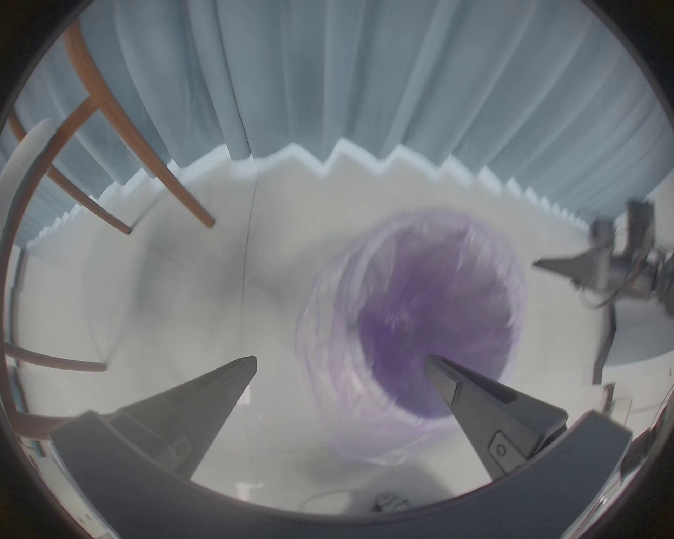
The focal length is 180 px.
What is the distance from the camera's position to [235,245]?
0.40m

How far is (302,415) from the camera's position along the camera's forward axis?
0.31 m

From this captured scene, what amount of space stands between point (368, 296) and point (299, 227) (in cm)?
32.4

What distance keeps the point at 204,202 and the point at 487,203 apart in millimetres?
956

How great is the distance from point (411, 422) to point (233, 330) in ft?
1.20

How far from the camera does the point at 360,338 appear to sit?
0.472ft

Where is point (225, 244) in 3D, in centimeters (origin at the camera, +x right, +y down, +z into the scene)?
(-27.3, -6.3, 40.2)

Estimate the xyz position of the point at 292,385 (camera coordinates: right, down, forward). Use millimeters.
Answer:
(-89, 236, 328)

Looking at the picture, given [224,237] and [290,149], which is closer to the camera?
[224,237]

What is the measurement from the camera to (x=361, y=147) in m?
0.50

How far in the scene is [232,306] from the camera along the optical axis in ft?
1.19

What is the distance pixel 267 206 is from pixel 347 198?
215 millimetres

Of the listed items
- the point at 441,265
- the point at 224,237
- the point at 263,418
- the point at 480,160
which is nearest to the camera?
the point at 441,265

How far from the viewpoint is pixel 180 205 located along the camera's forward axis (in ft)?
1.37

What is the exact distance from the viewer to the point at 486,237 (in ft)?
0.61

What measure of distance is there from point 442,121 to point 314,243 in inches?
20.05

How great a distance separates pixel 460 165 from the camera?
545 millimetres

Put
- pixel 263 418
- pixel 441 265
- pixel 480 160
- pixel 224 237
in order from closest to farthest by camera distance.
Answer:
pixel 441 265 → pixel 263 418 → pixel 224 237 → pixel 480 160

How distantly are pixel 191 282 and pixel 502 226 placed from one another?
39.27 inches

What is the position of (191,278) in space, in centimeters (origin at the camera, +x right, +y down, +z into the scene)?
(-34.9, 2.1, 36.7)

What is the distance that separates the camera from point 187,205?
31.3 cm

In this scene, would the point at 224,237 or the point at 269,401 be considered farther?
the point at 224,237

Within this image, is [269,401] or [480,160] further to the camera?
[480,160]
